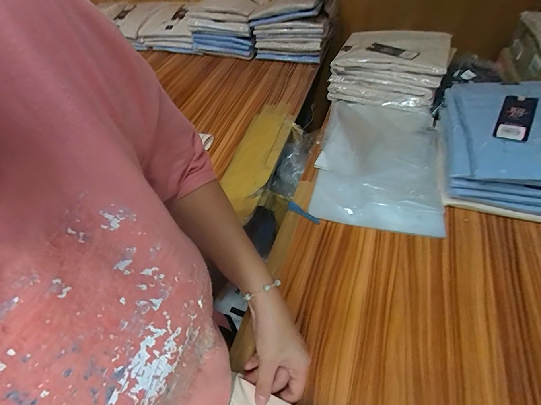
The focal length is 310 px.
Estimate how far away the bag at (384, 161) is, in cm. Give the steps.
Endpoints: (308, 206), (443, 206)
Physical size: about 26.2 cm
Size in the image = 443 - 308 = 135 px
Depth = focal length * physical size / size in the image = 310 * 26.2 / 135 = 60.2 cm
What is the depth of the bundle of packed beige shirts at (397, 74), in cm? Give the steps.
Endpoints: (330, 70), (447, 70)
Physical size: about 30.0 cm
Size in the image = 447 - 330 = 117 px
Depth = focal length * physical size / size in the image = 310 * 30.0 / 117 = 79.5 cm
